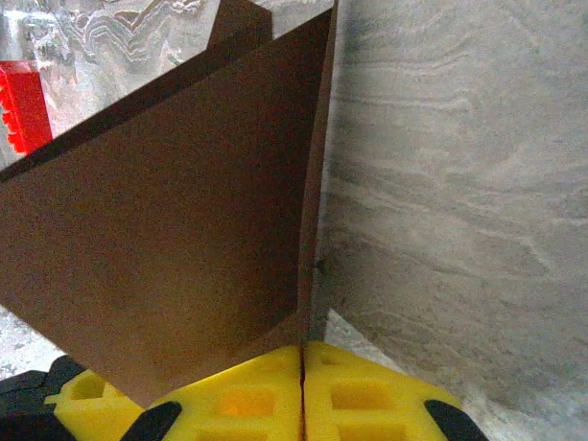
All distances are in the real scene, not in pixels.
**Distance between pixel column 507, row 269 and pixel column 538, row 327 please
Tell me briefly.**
About 0.5 inches.

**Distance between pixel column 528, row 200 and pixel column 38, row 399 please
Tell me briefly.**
About 6.0 inches.

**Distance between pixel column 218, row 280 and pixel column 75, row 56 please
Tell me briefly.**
About 6.8 inches.

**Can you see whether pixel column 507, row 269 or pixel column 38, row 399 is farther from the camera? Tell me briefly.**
Pixel column 38, row 399, it's more distant.

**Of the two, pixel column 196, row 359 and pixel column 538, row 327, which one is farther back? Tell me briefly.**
Pixel column 196, row 359 lies farther out.

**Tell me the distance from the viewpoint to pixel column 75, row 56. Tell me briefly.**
About 7.9 inches from the camera.

